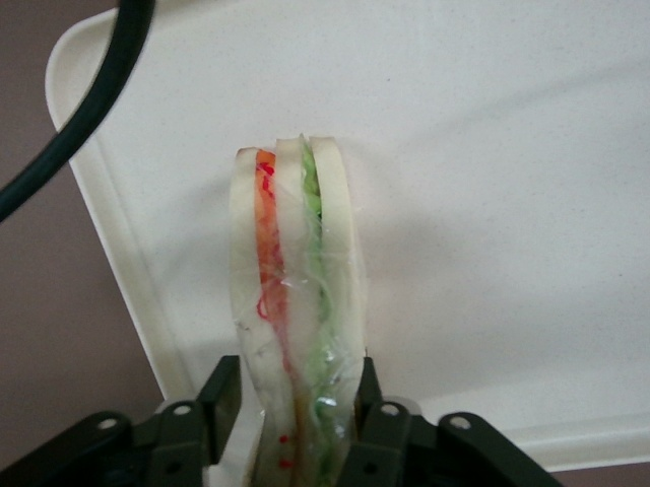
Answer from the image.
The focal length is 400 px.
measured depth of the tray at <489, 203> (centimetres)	18.2
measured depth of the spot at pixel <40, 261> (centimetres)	22.0
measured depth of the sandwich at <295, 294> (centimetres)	13.6
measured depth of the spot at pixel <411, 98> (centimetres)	17.5
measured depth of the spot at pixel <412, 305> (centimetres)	19.8
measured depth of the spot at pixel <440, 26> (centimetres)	16.6
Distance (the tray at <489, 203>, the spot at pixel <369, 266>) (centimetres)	6.3
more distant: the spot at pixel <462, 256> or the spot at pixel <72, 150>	spot at pixel <462, 256>
